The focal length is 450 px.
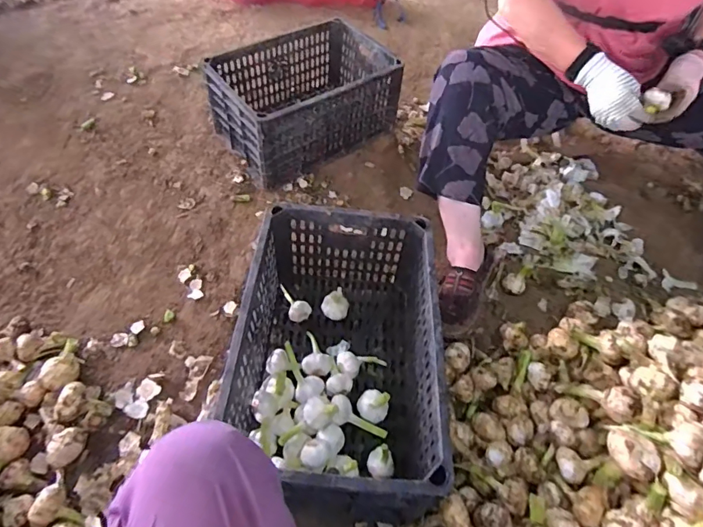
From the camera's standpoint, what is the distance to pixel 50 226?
39.13 inches

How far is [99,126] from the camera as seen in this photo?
3.942ft

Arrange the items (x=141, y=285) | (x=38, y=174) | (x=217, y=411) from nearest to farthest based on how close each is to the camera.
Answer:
(x=217, y=411)
(x=141, y=285)
(x=38, y=174)

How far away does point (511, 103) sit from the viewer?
0.888m

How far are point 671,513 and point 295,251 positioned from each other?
666mm

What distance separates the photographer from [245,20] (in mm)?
1562

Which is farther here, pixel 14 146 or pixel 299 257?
pixel 14 146

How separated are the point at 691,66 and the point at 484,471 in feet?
2.719

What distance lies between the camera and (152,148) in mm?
1147

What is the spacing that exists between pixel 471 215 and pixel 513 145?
0.430m

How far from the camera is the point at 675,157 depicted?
1.239 metres

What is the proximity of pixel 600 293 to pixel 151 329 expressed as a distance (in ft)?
3.082

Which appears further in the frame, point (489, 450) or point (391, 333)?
point (391, 333)

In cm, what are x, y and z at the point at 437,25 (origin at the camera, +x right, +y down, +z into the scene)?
(33.3, -92.5, 166.0)

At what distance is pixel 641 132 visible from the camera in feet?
3.485

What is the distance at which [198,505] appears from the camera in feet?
1.232

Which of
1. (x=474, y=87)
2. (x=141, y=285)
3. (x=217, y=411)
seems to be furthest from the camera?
(x=141, y=285)

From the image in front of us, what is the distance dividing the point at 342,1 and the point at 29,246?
1.342 metres

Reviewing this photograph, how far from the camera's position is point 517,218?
1.099 meters

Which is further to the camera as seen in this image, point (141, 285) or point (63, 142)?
point (63, 142)

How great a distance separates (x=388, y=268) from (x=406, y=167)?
1.272ft

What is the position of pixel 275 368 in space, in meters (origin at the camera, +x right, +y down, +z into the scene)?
(-0.129, 0.173, 0.783)

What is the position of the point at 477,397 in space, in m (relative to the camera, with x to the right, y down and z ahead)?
(0.229, 0.238, 0.856)
